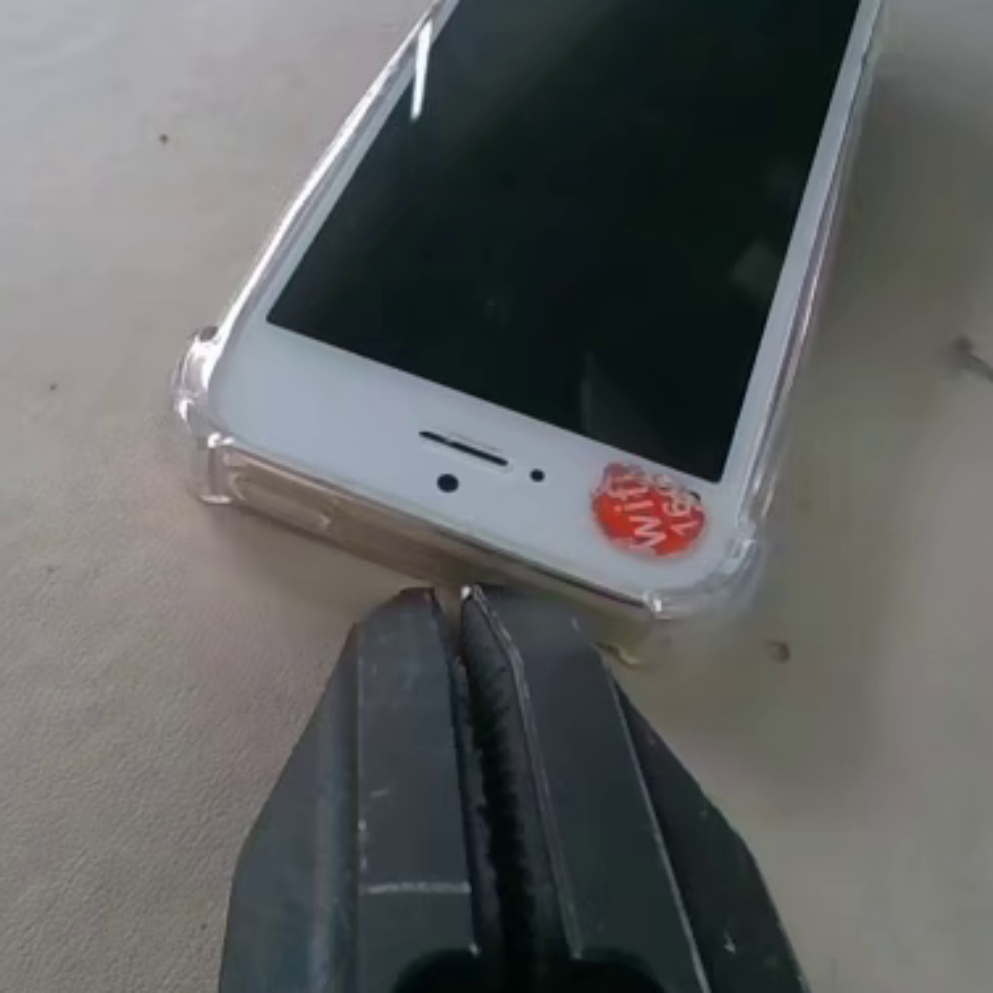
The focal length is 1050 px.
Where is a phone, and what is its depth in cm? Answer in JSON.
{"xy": [504, 354], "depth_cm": 11.1}
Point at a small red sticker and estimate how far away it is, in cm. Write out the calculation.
Position in the image: (651, 517)
Edge pixels: (596, 493), (699, 534)
Apparent span = sqrt((699 - 596)^2 + (534 - 493)^2) = 111 px
Actual span ≈ 1.1 cm
Distance = focal length * actual span / apparent span = 1050 * 1.1 / 111 = 10.4 cm
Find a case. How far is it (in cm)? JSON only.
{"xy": [646, 622], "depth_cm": 9.7}
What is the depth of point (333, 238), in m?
0.125
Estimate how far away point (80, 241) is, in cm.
12.6
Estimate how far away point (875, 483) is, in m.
0.118
